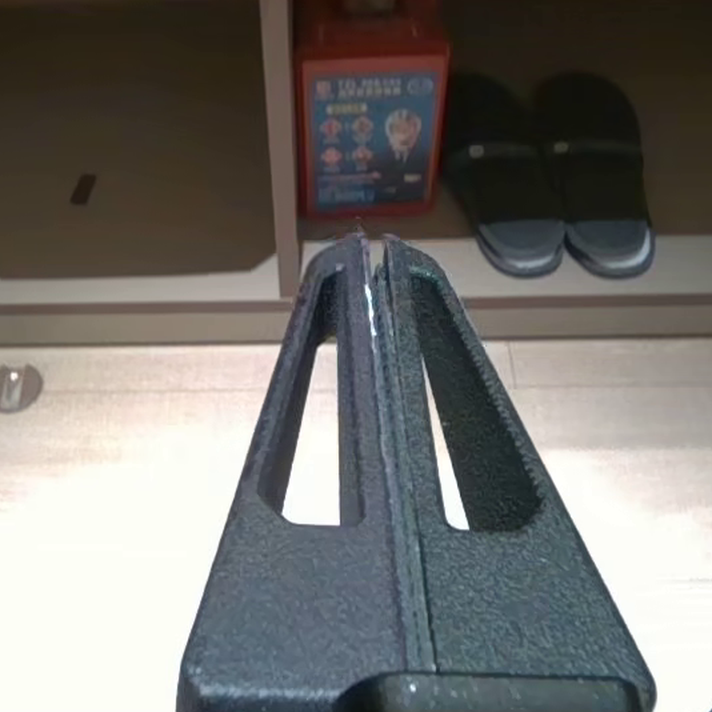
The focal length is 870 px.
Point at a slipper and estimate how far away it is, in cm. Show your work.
Position in the image: (491, 158)
Endpoints: (453, 190), (541, 160)
Apparent size = √((541 - 453)² + (190 - 160)²) = 93 px
Physical size ≈ 9.6 cm
Distance = focal length × physical size / apparent size = 870 × 9.6 / 93 = 89.8 cm
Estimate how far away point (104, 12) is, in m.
1.095
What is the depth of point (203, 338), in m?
0.882
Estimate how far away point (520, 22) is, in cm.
108.2
